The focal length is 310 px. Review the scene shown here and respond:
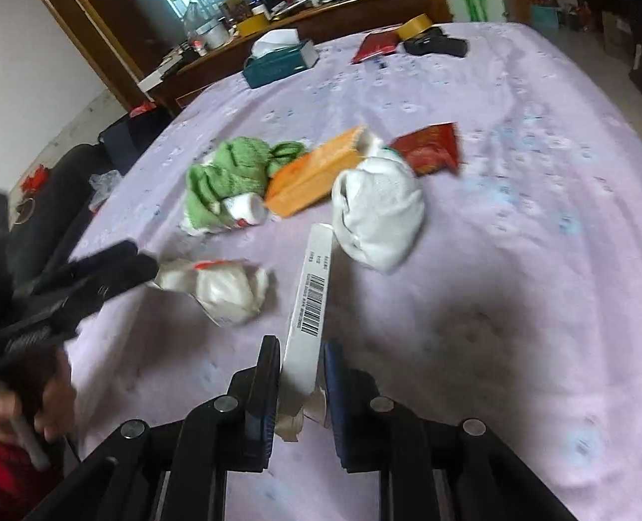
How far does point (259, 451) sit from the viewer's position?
0.06 m

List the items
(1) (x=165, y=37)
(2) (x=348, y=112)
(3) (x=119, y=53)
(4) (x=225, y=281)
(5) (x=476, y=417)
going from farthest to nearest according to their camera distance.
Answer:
(1) (x=165, y=37), (3) (x=119, y=53), (2) (x=348, y=112), (4) (x=225, y=281), (5) (x=476, y=417)

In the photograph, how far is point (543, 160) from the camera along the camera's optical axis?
0.656ft

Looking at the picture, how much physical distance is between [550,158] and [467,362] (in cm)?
19.3

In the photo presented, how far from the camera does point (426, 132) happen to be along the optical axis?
223mm

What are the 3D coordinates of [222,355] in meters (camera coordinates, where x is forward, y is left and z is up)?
(0.207, 0.071, -0.069)

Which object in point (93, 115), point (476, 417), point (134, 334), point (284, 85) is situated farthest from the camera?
point (93, 115)

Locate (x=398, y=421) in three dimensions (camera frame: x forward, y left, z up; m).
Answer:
(0.064, -0.019, -0.038)

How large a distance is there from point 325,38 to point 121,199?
727 mm

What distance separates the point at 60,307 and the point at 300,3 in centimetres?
100.6

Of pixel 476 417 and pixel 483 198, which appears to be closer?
pixel 476 417

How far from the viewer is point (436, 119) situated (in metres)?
0.28

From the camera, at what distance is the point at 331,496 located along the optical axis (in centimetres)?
12.5

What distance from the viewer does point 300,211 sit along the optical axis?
270mm

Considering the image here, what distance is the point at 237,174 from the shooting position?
0.881ft

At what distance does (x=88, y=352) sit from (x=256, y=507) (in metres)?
0.28

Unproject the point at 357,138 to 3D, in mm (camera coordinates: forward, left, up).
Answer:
(217, -29, 92)

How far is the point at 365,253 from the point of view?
0.18 metres

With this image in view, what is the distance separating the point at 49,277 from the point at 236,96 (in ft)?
1.86

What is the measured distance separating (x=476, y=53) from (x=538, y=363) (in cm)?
46.5

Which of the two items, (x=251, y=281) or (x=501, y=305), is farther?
(x=251, y=281)

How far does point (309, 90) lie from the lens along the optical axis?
447 millimetres

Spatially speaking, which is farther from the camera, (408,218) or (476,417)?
(408,218)
